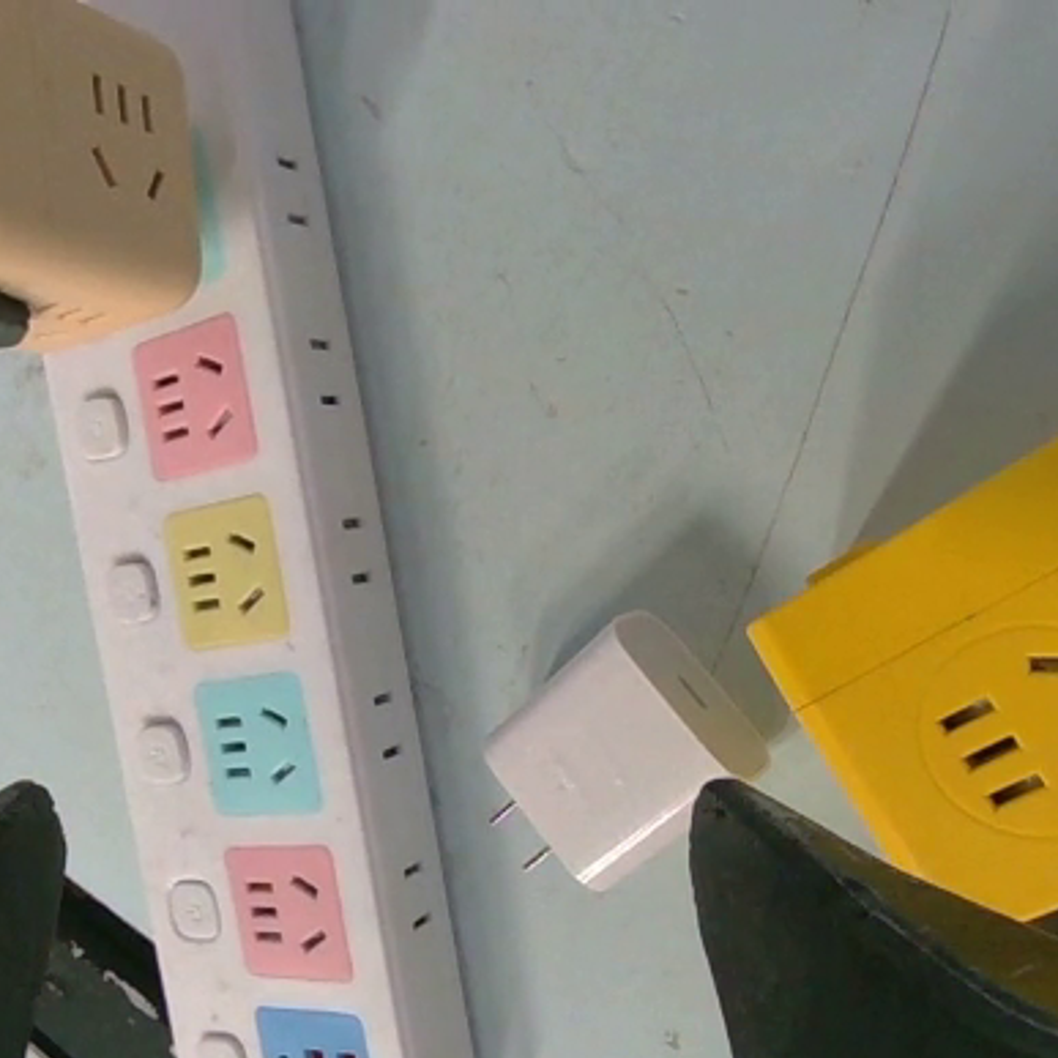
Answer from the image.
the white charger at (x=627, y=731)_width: 49 mm
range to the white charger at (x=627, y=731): 235 mm
